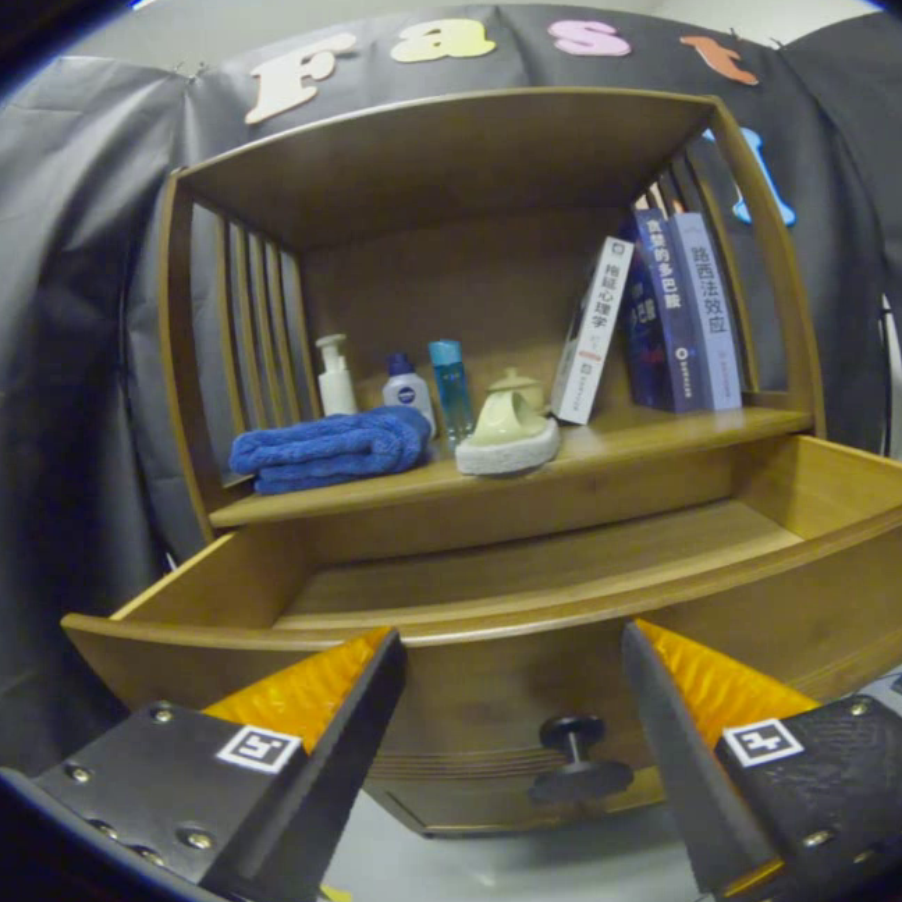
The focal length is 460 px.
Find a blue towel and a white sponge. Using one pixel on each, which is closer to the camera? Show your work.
Blue towel: at (348, 446), depth ≈ 36.7 cm
White sponge: at (485, 460), depth ≈ 31.8 cm
Compare the depths: 31.8 < 36.7
Closer to the camera: white sponge
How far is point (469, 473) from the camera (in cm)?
33.0
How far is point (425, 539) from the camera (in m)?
0.463
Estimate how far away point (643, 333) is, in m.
0.526
